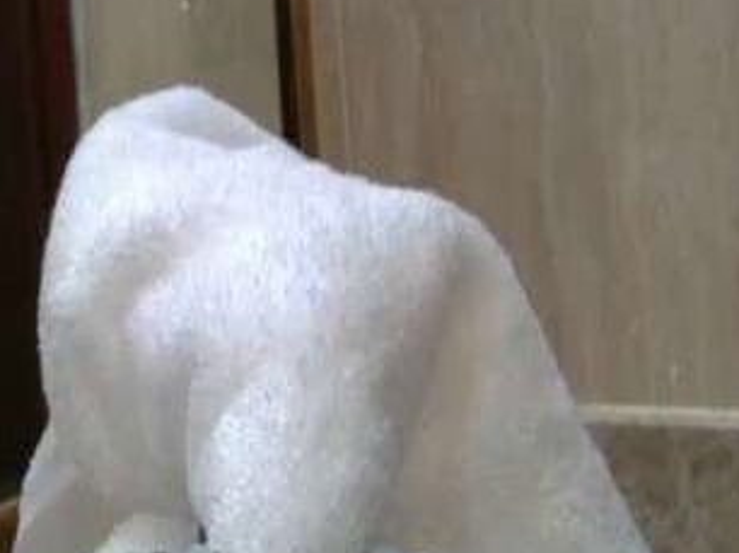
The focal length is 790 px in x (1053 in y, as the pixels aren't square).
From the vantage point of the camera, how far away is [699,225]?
691mm

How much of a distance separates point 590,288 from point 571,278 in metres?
0.017

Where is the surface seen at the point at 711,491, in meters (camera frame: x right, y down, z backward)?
(0.269, 0.130, -0.685)

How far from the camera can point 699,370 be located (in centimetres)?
69.5

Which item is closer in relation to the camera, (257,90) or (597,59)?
(597,59)

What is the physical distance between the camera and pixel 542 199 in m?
0.740

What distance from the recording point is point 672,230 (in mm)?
698

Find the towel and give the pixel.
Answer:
(305, 389)

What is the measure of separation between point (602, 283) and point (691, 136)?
0.113 metres

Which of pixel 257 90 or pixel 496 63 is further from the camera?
pixel 257 90

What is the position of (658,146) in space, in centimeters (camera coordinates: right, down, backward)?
(23.4, -8.1, -70.1)

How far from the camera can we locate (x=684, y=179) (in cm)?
69.3

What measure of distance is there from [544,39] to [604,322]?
0.193 metres

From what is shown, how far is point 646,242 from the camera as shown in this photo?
2.321 ft

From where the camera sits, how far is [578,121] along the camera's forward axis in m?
0.725

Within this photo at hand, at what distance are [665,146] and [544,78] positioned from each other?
0.354 ft

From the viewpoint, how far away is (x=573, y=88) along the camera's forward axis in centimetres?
72.6
